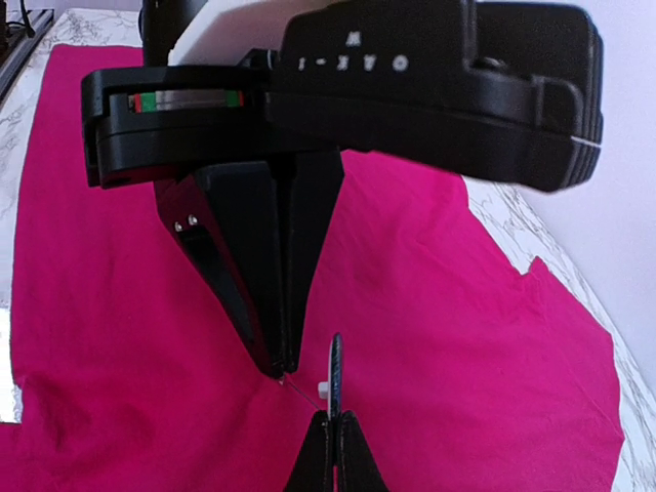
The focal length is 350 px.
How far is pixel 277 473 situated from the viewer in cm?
13.6

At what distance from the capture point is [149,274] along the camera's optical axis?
0.173 meters

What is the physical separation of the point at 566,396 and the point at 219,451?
299 mm

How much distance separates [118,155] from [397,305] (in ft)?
0.675

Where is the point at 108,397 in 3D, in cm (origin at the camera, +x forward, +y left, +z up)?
(12.3, 9.7, -6.7)

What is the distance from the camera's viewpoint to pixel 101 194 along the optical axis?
0.622 feet

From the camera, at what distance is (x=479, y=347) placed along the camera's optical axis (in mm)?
246

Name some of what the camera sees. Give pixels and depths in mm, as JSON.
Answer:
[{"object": "round blue brooch", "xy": [334, 373], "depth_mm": 99}, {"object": "fabric", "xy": [461, 309], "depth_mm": 268}]

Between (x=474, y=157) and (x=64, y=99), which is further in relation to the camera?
(x=64, y=99)

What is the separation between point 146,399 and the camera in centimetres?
13.1

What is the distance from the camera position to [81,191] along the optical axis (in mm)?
184

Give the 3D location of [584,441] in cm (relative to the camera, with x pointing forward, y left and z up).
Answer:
(22.3, -23.1, -17.8)

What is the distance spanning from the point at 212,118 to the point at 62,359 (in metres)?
0.132

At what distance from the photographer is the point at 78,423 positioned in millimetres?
109

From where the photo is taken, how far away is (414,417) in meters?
0.185

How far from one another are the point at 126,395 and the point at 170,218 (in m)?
0.083

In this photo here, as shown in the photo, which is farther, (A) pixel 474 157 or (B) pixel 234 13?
(B) pixel 234 13

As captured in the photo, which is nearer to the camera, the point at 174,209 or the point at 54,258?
the point at 174,209
